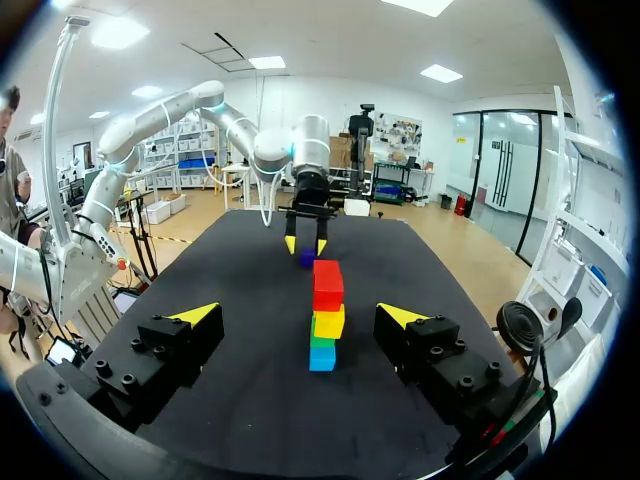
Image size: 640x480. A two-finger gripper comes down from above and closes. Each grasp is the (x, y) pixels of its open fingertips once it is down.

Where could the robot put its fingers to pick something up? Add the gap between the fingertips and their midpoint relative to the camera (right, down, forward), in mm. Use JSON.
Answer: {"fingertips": [[303, 296], [347, 297]], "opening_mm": 52, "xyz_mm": [23, 76, 240]}

